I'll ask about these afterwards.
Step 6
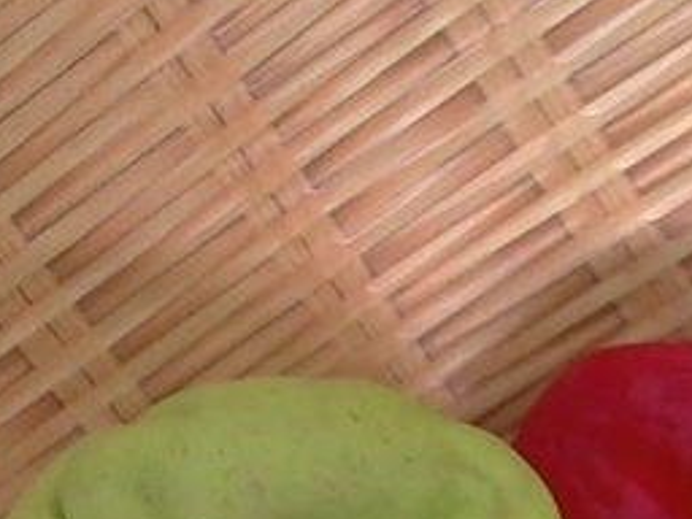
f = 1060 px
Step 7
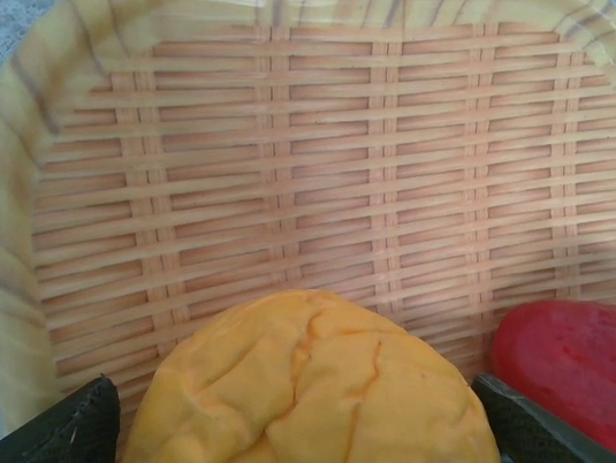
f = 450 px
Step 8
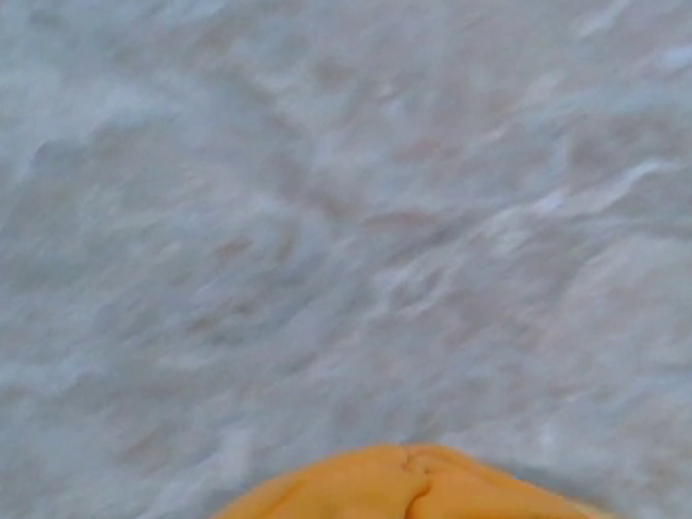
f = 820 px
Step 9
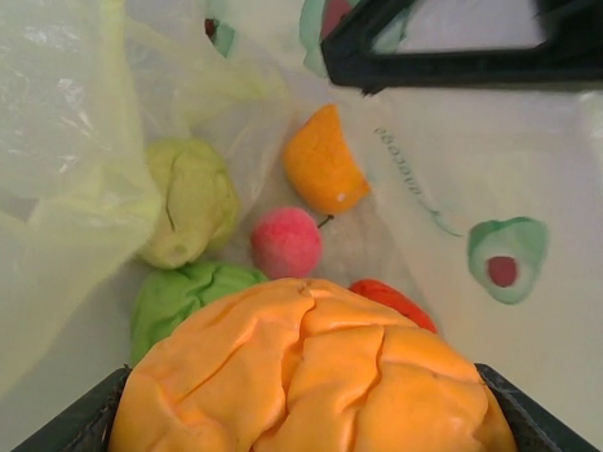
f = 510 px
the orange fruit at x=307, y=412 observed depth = 75mm
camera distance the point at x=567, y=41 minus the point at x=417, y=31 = -24mm
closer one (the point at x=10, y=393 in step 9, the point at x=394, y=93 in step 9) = the point at x=394, y=93 in step 9
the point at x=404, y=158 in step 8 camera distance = 351mm
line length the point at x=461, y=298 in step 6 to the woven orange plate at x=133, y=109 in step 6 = 47mm
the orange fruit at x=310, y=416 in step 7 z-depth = 72mm
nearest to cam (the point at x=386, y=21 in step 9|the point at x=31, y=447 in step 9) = the point at x=31, y=447 in step 9
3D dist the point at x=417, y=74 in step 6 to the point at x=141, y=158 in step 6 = 34mm
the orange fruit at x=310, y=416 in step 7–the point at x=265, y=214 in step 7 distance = 55mm
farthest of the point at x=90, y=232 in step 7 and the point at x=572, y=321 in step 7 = the point at x=572, y=321 in step 7
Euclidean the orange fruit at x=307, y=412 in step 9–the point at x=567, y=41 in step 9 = 109mm
